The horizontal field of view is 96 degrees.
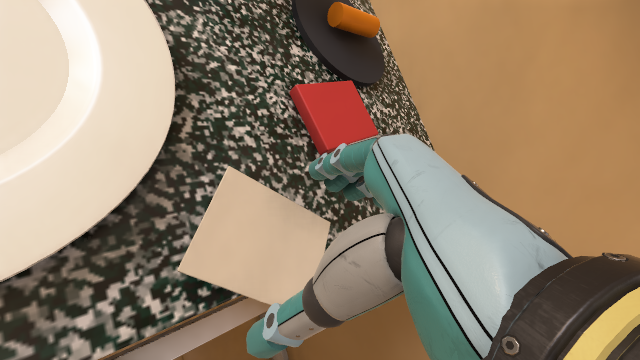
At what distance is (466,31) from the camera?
18.49 inches

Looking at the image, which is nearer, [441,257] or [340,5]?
[441,257]

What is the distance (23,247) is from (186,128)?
4.33 inches

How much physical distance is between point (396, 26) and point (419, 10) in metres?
0.049

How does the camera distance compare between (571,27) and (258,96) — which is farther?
(571,27)

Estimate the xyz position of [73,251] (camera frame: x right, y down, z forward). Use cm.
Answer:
(-12.5, 3.6, 14.8)

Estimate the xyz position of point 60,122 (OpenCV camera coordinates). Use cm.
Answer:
(-13.8, -3.1, 15.5)

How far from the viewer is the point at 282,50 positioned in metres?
0.300

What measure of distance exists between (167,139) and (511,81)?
18.60 inches

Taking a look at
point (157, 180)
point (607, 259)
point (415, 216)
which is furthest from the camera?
point (157, 180)

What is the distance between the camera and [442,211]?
85mm

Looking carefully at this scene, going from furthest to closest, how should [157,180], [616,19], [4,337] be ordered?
[616,19], [157,180], [4,337]

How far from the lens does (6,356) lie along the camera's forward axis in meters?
0.123

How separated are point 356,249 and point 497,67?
1.557ft

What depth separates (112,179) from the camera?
154 millimetres

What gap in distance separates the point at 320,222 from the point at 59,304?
0.168 metres

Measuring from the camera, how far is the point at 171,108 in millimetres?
186

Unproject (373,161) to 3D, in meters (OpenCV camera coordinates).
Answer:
(0.024, -0.008, 0.129)

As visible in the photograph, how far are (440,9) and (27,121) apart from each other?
0.559 metres

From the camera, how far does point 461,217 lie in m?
0.080

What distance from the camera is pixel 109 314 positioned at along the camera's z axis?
0.148m

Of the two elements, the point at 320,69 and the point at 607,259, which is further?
the point at 320,69

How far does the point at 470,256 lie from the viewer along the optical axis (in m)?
0.072
